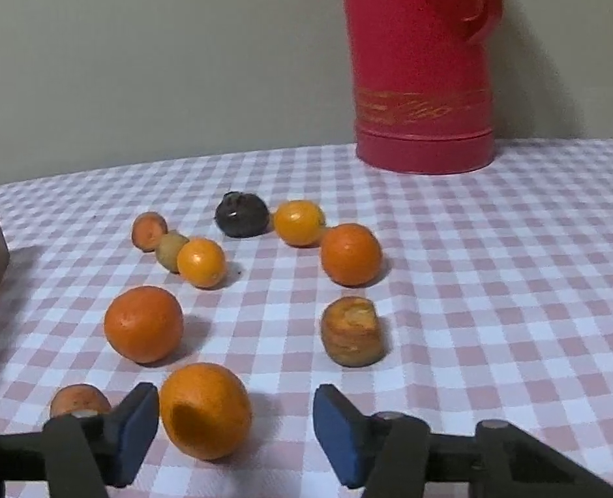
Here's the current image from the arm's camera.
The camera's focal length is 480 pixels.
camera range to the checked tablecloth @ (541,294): 268 mm
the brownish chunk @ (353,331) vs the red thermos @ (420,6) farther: the red thermos
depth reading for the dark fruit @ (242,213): 361 mm
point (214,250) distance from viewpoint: 301 mm
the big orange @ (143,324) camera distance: 228 mm
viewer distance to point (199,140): 611 mm
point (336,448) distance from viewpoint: 107 mm
